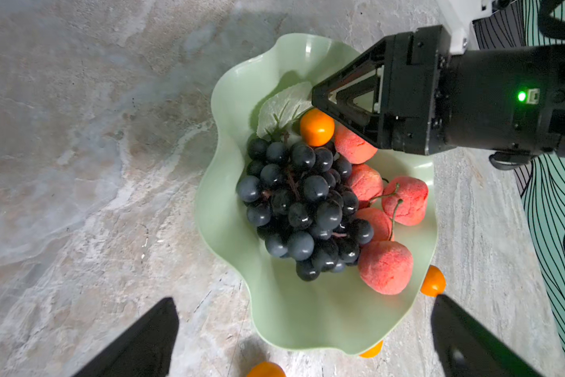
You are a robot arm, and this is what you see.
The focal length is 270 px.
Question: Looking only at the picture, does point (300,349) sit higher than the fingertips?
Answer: no

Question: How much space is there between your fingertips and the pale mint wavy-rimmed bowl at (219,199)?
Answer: ~3.6 inches

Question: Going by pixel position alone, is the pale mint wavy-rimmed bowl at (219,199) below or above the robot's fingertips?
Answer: above

